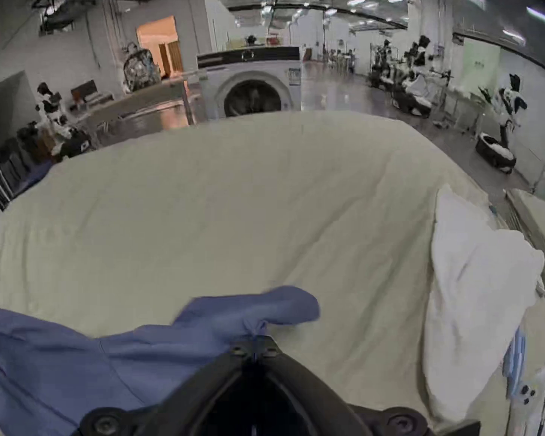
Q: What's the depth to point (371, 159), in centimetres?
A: around 47.5 centimetres
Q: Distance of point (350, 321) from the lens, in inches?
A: around 8.6 inches
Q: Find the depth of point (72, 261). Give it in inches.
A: around 11.4 inches
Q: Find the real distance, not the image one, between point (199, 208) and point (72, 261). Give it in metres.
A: around 0.292 metres
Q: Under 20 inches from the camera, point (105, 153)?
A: no
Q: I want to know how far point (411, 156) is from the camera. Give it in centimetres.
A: around 51.2 centimetres
